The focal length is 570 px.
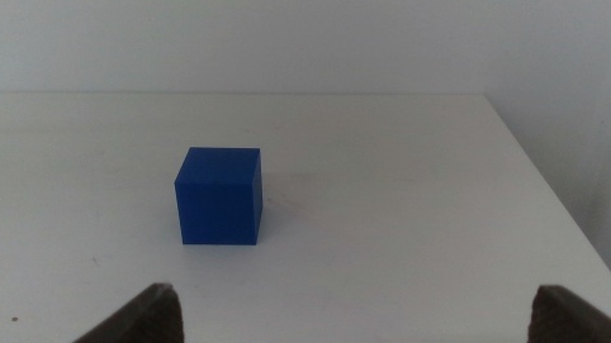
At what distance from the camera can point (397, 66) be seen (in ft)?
2.130

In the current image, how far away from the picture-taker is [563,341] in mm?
101

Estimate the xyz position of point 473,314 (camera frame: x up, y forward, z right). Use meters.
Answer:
(-0.088, 0.348, 0.103)

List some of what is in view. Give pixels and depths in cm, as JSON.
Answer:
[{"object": "blue cube", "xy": [218, 196], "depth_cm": 38.8}]

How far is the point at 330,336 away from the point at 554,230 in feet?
0.662

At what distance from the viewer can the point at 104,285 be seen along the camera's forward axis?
373 mm

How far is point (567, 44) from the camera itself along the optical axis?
636 mm

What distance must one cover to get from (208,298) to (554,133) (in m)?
0.504

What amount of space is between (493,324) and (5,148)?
0.441m

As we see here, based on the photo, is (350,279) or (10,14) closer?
(350,279)

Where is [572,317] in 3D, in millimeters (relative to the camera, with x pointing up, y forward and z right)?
(-25, 99, 46)

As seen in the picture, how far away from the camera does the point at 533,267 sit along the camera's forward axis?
38.8 cm

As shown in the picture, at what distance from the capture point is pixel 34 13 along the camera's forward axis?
2.048 feet

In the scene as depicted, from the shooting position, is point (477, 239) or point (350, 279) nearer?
point (350, 279)

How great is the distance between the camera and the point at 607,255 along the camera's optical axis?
0.653 meters

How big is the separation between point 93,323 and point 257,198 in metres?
0.134

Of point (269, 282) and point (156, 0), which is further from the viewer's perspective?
point (156, 0)

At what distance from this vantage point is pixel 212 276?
381mm
